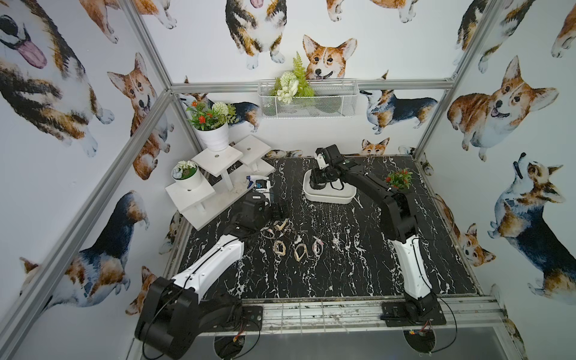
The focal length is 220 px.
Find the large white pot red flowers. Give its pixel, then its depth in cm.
(211, 123), 86.1 cm
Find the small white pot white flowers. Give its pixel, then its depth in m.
(186, 174), 0.859 m
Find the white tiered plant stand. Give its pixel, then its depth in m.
(229, 169), 1.192 m
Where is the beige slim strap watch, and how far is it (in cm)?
(298, 258), 85.9 cm
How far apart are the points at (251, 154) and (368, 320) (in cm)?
80.4
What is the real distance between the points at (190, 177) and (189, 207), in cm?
12.0
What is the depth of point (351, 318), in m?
0.76
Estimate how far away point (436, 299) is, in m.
0.67
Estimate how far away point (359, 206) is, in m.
1.04
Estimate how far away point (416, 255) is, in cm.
63.2
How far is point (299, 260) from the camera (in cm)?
86.9
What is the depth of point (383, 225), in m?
0.63
